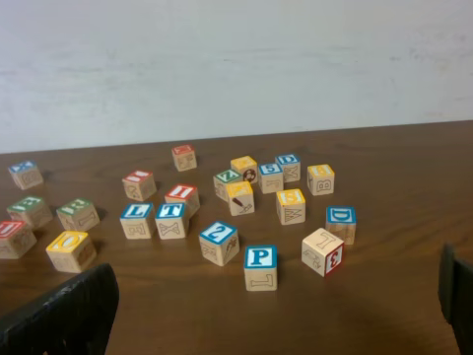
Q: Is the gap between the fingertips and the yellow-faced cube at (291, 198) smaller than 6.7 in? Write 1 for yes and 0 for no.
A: 0
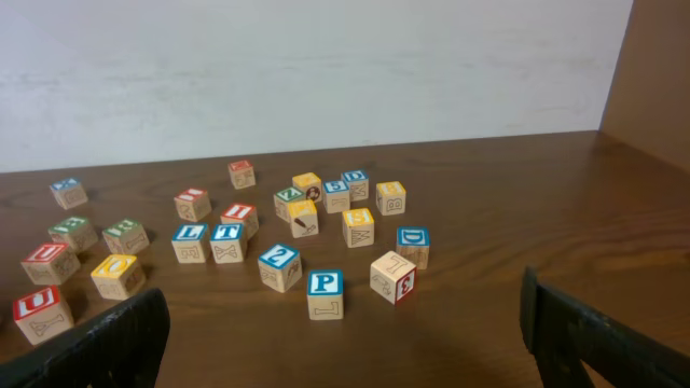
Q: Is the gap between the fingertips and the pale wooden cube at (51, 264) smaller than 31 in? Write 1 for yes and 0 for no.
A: 1
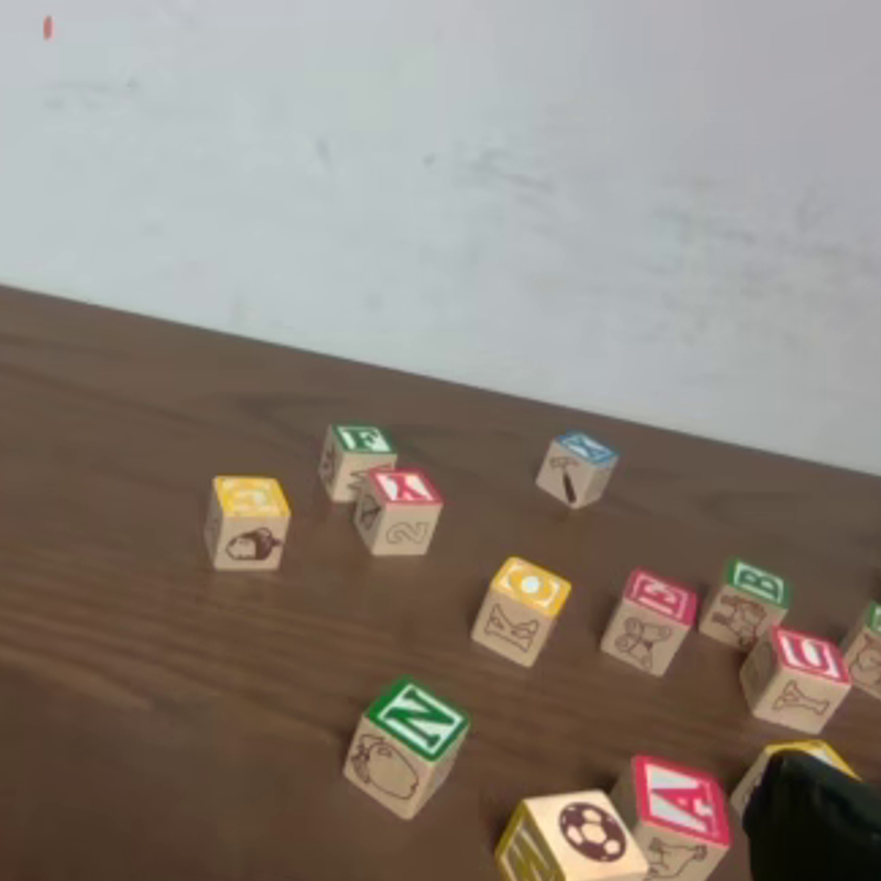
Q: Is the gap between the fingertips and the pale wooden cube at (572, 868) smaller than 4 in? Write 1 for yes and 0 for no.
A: 0
